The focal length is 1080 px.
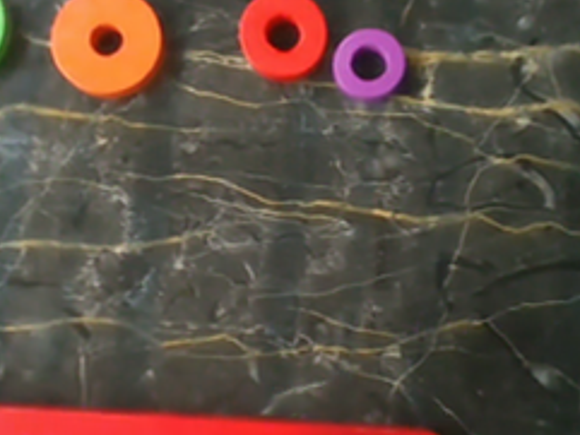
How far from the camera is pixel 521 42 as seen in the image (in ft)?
0.990

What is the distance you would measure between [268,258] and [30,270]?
65mm

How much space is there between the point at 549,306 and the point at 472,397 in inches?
1.29

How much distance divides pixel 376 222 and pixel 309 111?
36mm

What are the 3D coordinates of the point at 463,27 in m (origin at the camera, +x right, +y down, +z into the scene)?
(0.048, -0.053, 0.303)

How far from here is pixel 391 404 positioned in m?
0.294

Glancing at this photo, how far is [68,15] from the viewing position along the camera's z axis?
0.303 meters

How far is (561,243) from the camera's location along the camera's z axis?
29.6 cm

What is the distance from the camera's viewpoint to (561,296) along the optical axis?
294 mm

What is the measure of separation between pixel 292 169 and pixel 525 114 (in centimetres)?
6.7

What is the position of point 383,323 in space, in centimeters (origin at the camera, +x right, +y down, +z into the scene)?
(2.6, 2.9, 29.6)

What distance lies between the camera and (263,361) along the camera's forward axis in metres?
0.297

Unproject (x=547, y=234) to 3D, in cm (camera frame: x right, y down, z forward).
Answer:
(7.1, 0.5, 29.6)

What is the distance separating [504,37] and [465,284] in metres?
0.070

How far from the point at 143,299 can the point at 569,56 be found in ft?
0.446

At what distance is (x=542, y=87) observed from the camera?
30.0 cm

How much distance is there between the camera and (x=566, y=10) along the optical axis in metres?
0.302

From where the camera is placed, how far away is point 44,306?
0.301 m
